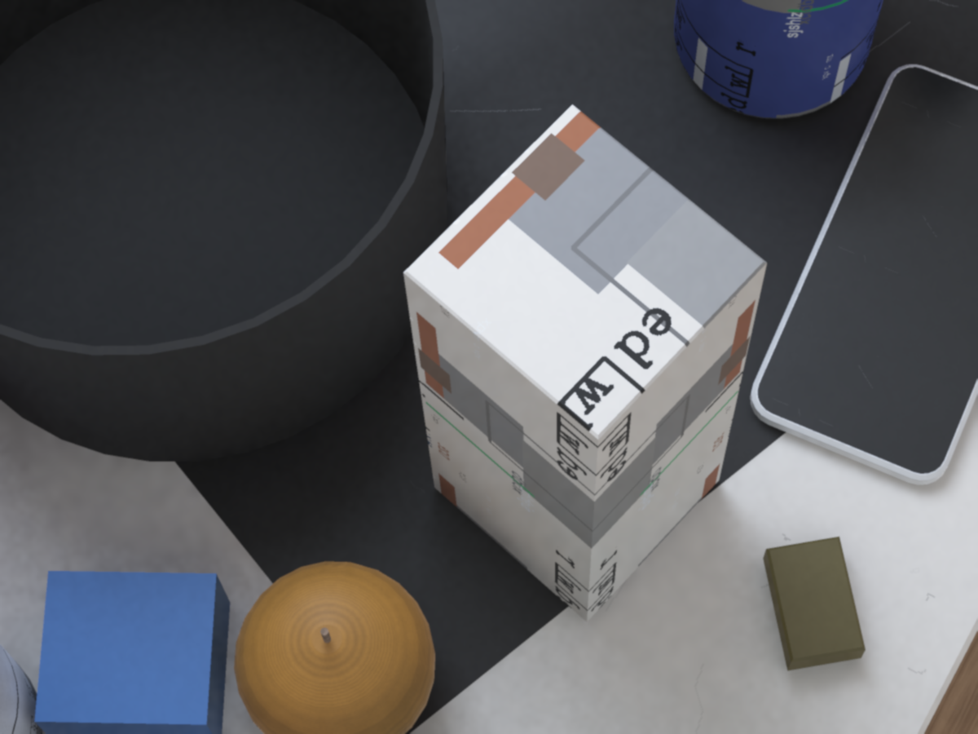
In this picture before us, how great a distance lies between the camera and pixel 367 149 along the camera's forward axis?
2.911 ft

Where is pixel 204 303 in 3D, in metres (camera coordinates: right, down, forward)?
(-0.103, -0.023, 0.867)

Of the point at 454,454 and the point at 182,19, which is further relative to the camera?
the point at 182,19

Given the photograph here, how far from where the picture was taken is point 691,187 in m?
0.884

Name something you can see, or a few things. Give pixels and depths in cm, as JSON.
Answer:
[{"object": "phone", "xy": [889, 292], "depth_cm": 85.8}, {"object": "box", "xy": [580, 358], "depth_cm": 65.0}]

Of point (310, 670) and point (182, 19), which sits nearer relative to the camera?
point (310, 670)

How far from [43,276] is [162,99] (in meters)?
0.082

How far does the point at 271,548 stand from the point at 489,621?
81 mm

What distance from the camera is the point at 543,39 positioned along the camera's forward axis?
0.906m

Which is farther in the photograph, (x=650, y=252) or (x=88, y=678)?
(x=88, y=678)

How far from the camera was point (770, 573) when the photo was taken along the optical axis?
0.820 meters

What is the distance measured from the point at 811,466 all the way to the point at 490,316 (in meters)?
0.227

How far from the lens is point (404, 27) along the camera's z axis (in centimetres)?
84.6

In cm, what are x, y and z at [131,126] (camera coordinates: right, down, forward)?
(-13.3, -9.0, 89.3)

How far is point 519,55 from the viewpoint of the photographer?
90.4 centimetres

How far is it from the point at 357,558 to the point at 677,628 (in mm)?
114

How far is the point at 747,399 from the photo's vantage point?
85.4cm

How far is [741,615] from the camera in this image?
827 millimetres
